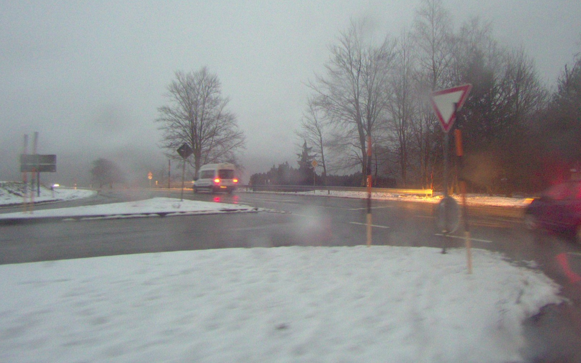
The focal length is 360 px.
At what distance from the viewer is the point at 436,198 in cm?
2149

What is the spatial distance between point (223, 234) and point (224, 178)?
76.9 feet

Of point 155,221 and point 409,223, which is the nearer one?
point 155,221

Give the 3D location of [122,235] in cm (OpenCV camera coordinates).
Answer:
(-366, 113, 795)

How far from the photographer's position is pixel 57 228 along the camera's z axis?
28.4 ft

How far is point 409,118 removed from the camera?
6.31 metres

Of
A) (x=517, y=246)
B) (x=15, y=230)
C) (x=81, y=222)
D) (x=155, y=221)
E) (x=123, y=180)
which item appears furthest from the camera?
(x=123, y=180)

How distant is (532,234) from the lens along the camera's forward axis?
9523 millimetres

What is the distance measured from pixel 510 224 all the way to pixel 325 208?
683cm

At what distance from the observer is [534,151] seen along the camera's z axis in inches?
1086

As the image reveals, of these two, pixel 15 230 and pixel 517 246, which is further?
pixel 15 230

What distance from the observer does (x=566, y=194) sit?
829cm

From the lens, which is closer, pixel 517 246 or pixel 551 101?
pixel 517 246

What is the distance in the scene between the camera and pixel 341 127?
122 feet

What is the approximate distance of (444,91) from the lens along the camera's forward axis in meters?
6.00

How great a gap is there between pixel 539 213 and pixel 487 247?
3.53 m

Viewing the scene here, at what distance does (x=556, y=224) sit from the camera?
8524 millimetres

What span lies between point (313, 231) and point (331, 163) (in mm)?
25136

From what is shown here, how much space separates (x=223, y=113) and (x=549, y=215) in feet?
137

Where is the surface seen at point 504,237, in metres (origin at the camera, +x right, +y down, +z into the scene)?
(5.16, 1.30, 8.51)

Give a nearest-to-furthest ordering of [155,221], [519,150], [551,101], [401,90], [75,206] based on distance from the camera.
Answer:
1. [401,90]
2. [155,221]
3. [75,206]
4. [519,150]
5. [551,101]

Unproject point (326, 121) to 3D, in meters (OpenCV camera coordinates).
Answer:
(3.83, -6.13, 37.71)

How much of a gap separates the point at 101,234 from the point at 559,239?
10.4 m
